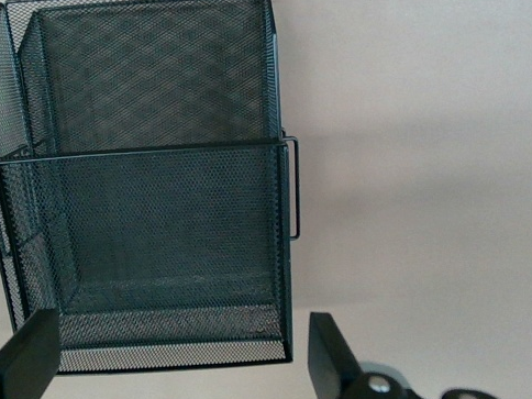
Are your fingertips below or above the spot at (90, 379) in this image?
above
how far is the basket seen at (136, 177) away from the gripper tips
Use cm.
34.1 cm
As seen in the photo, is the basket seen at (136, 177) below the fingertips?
no
